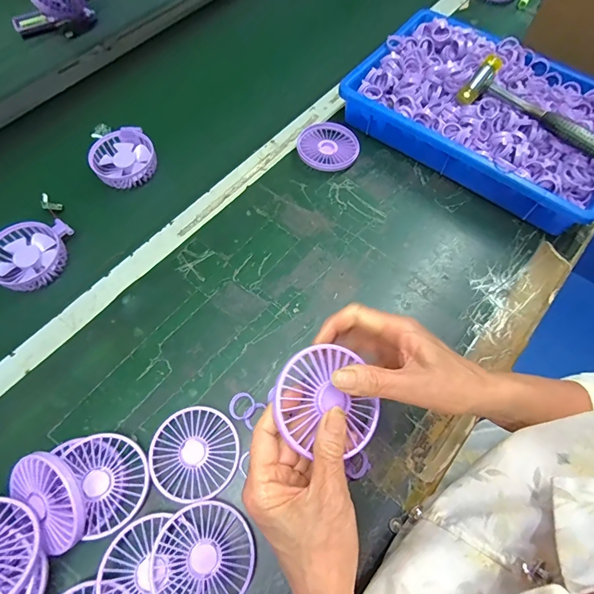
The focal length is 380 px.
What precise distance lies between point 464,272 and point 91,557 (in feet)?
1.640

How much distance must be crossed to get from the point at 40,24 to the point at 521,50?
82.2 centimetres

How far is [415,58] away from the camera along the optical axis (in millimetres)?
538

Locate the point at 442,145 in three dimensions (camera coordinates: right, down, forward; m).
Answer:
(0.186, -0.194, 0.480)

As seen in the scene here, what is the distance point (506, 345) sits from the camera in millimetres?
432

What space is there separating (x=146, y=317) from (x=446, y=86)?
494 millimetres

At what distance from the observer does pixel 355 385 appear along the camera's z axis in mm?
277

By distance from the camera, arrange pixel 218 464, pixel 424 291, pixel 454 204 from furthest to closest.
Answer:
1. pixel 454 204
2. pixel 424 291
3. pixel 218 464

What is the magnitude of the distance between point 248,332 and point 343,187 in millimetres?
245

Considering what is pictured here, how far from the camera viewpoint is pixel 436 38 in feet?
1.835

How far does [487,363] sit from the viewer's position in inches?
16.65

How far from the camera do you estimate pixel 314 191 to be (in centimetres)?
51.9

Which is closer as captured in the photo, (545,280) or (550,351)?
(545,280)

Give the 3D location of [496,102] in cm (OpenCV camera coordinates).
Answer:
(25.8, -25.2, 48.6)

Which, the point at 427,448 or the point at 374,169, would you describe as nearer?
the point at 427,448

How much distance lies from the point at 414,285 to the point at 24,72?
772mm

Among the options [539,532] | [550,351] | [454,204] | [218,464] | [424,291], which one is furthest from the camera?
[550,351]

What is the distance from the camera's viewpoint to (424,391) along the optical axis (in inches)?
10.77

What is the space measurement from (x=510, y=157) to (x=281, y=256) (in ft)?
1.033

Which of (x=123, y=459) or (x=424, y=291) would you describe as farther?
(x=424, y=291)

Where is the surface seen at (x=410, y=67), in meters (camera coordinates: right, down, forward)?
(0.161, -0.326, 0.533)

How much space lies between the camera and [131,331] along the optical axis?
0.429m

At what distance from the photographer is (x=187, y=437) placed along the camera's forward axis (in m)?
0.376
